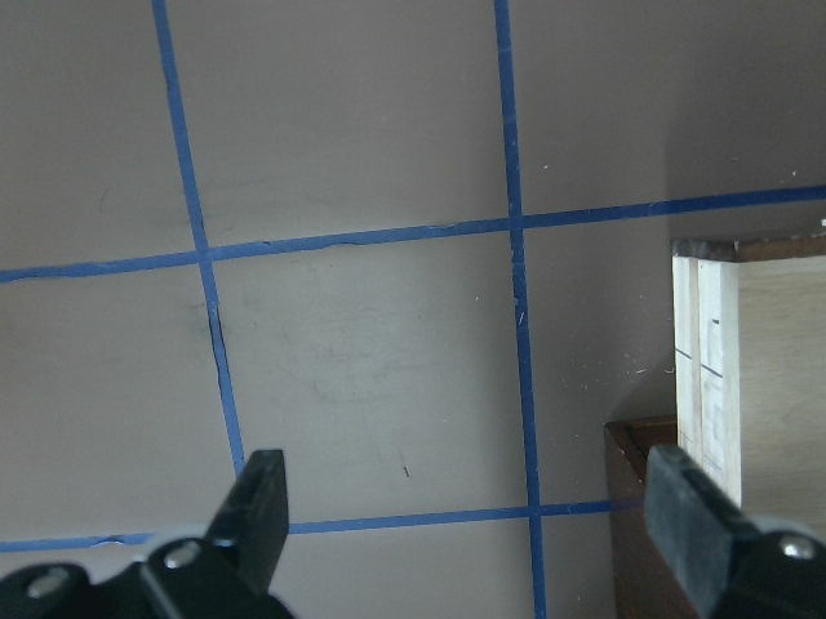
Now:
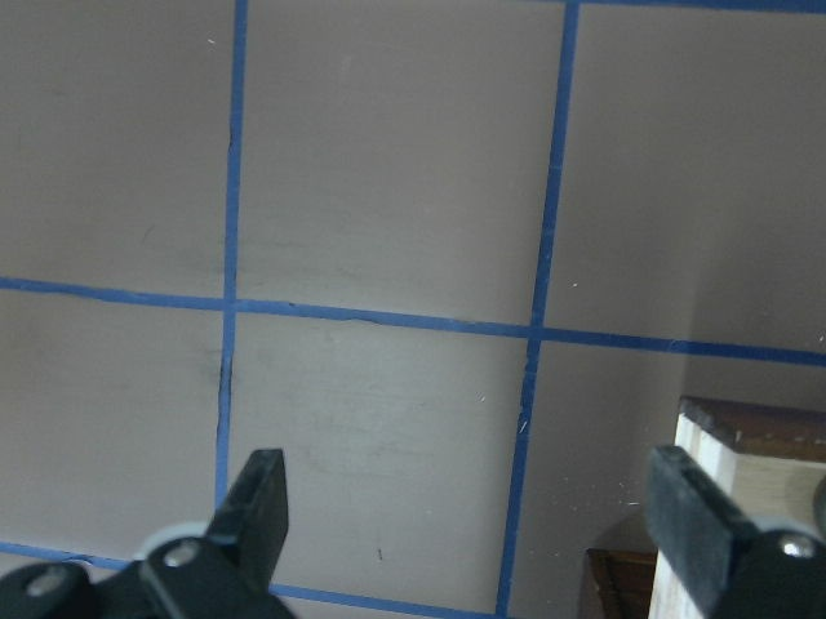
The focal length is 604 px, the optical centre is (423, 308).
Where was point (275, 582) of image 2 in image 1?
[308, 521]
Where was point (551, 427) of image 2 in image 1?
[548, 313]
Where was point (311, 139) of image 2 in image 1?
[252, 67]
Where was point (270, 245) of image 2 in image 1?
[232, 186]
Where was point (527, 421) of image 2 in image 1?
[524, 311]
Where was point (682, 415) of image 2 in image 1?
[675, 256]
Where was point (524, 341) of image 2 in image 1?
[506, 233]
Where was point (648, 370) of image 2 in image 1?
[632, 237]
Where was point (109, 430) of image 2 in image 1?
[109, 407]
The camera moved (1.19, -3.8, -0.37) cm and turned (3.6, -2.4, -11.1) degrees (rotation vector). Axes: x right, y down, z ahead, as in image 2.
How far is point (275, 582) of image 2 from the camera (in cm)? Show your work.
Same point in image 1: (308, 521)
Lens distortion: small
With the camera's turn undone = (308, 521) rotated by (-3.6, 2.4, 11.1) degrees = (289, 538)
Shift in y = 538 - 582 = -44 px
Pixels from centre = 538 - 308 = 230 px
Depth = (focal length * move down - pixels from centre * move ahead) / shift = (604 * (-3.8) - 230 * (-0.37)) / (-44) = (-2295.2 - (-85.1)) / (-44) = -2210.1 / (-44) = 50.2 cm
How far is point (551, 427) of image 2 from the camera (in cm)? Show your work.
Same point in image 1: (548, 313)
Lens distortion: small
With the camera's turn undone = (548, 313) rotated by (-3.6, 2.4, 11.1) degrees = (568, 378)
Shift in y = 378 - 427 = -49 px
Pixels from centre = 378 - 308 = 70 px
Depth = (focal length * move down - pixels from centre * move ahead) / shift = (604 * (-3.8) - 70 * (-0.37)) / (-49) = (-2295.2 - (-25.9)) / (-49) = -2269.3 / (-49) = 46.3 cm
